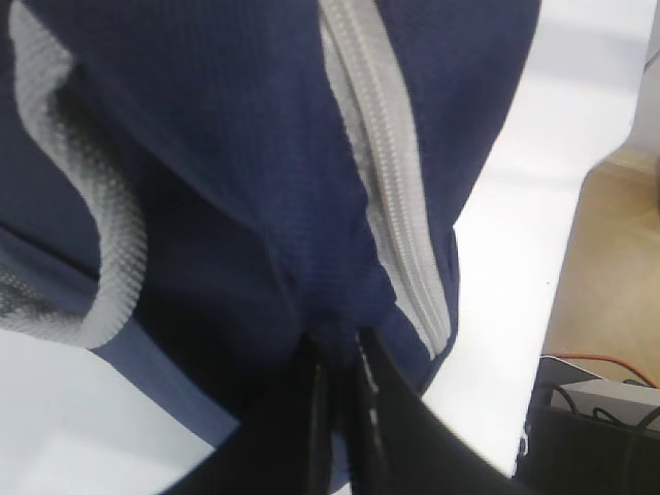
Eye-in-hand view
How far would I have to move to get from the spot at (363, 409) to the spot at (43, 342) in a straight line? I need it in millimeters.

261 mm

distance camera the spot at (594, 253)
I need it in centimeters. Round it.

140 cm

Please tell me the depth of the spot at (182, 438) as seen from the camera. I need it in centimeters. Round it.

27 cm

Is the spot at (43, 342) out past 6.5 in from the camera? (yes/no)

yes

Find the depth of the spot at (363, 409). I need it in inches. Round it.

3 in

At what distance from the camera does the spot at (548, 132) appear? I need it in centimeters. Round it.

37 cm

